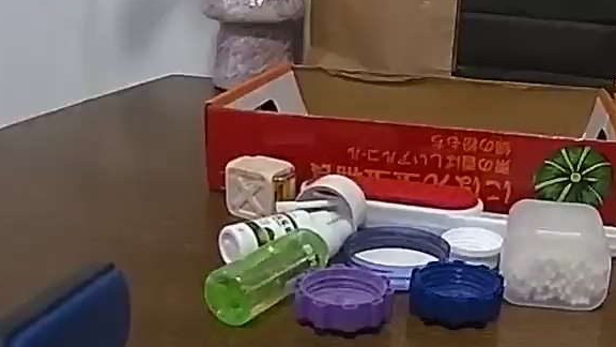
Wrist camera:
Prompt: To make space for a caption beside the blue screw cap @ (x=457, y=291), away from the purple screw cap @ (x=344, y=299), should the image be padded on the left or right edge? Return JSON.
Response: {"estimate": "right"}

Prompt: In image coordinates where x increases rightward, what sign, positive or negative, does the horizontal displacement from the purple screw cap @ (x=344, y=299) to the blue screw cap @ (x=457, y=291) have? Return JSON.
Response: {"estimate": "positive"}

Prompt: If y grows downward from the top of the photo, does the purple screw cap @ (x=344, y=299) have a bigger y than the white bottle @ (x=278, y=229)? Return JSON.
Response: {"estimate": "yes"}

